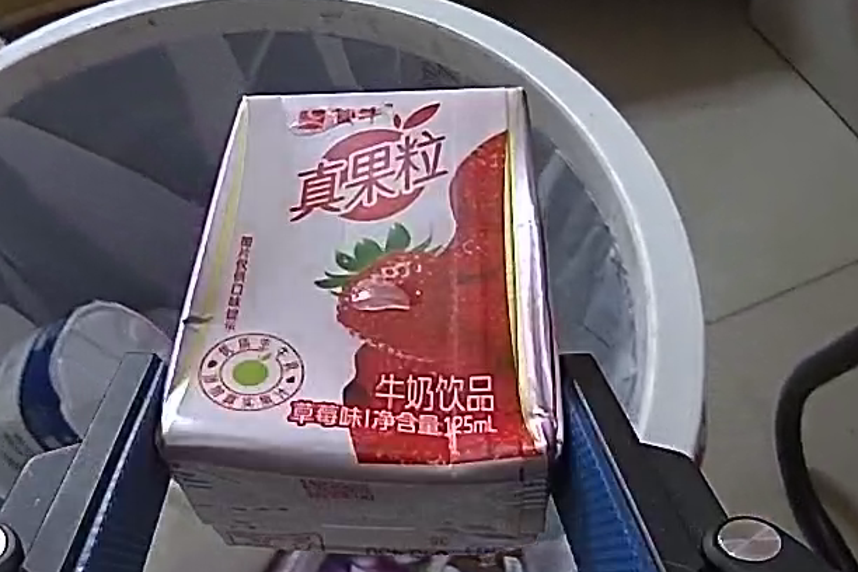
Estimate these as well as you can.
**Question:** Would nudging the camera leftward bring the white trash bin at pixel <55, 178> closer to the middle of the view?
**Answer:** yes

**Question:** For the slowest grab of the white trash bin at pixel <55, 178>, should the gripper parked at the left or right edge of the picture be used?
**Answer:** right

